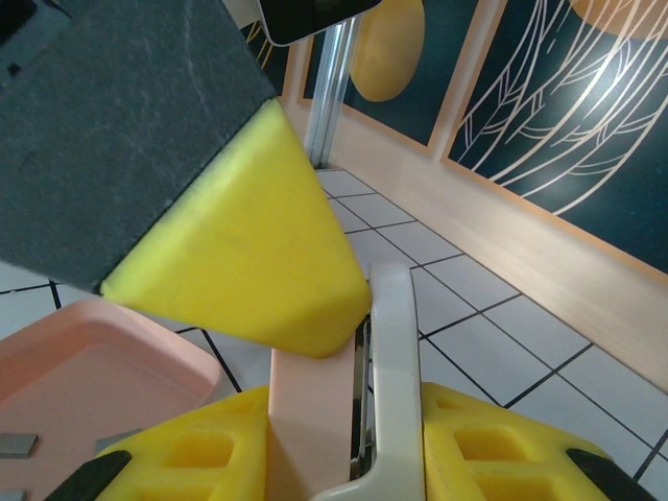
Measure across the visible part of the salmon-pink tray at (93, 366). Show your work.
Physical size ≈ 9.6 cm
Edge pixels: (44, 317), (114, 435)
Size in the image = √((114 − 44)² + (435 − 317)²) = 137 px
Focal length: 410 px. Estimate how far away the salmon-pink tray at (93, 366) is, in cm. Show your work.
Distance = focal length × physical size / size in the image = 410 × 9.6 / 137 = 28.7 cm
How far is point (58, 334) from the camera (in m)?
0.295
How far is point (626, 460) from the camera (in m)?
0.058
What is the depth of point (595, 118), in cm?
45.6
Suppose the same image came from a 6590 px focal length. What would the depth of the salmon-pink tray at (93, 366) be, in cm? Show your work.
Distance = focal length × physical size / size in the image = 6590 × 9.6 / 137 = 461.8 cm
